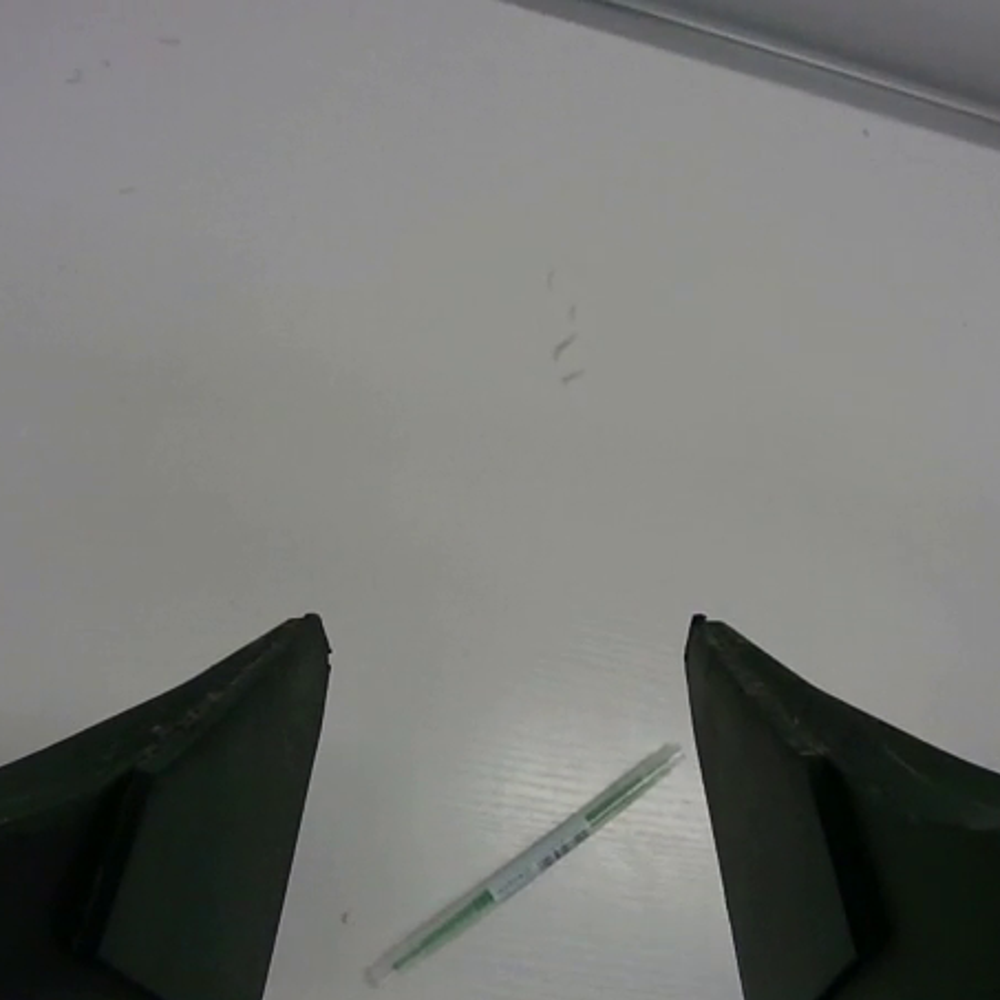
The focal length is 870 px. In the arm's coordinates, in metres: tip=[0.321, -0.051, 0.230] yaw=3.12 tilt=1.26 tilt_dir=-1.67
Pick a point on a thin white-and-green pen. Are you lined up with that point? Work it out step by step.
Thin white-and-green pen: pixel (526, 862)
Spot straight below the gripper: (407, 777)
Error right in the image ≈ 0.049 m
Error up in the image ≈ -0.033 m
Image right, in the arm's axes = (cos(yaw), sin(yaw)) = (cos(3.12), sin(3.12)) = (-1.000, 0.022)
Image up, in the arm's axes = (-sin(yaw), cos(yaw)) = (-0.022, -1.000)
Move = error right * image right + error up * image up = 0.049 * (-1.000, 0.022) + (-0.033) * (-0.022, -1.000) = (-0.048, 0.034) m
New position = tip + move = (0.321, -0.051) + (-0.048, 0.034) = (0.273, -0.017) m
Length of the move = sqrt((-0.048)^2 + 0.034^2) = 0.059 m
Lined up (within 0.02 m)? 0.059 >= 0.02, so no
